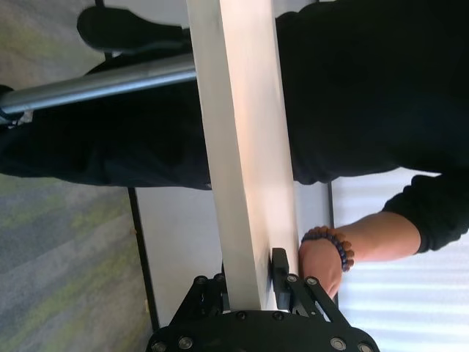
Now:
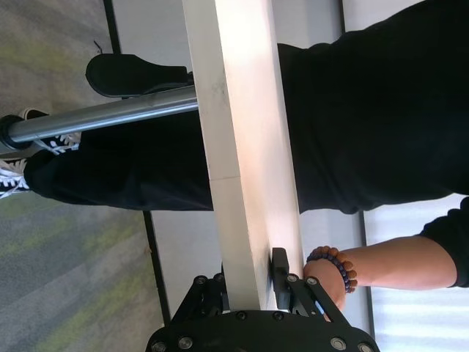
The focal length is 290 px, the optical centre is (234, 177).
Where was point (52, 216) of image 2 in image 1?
[43, 195]
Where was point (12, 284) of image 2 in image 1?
[6, 254]
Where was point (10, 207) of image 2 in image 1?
[4, 184]
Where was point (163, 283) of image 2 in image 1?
[147, 262]
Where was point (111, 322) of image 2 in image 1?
[98, 295]
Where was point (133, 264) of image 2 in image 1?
[119, 243]
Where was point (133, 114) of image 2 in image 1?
moved
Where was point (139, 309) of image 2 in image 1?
[124, 285]
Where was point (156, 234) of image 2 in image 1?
[141, 216]
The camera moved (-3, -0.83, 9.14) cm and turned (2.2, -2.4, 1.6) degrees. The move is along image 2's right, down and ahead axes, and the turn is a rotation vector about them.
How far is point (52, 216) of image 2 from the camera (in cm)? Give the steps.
Match in image 1: (43, 195)
Lens distortion: small
Without the rotation = (43, 195) rotated by (-2.2, 2.4, -1.6) degrees = (60, 211)
Parallax in x = 60 - 52 = 8 px, too small to triangulate
Depth by eye ≈ 93.3 cm
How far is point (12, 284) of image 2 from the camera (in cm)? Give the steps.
Match in image 1: (6, 254)
Lens distortion: small
Without the rotation = (6, 254) rotated by (-2.2, 2.4, -1.6) degrees = (25, 270)
Parallax in y = 270 - 284 = -14 px
Pixels from centre = 270 - 177 = 93 px
Depth = (focal length · move down - pixels from centre · move ahead) / parallax = (290 · (-0.83) - 93 · 9.14) / (-14) = (-240.7 - 850.02) / (-14) = -1090.72 / (-14) = 77.9 cm
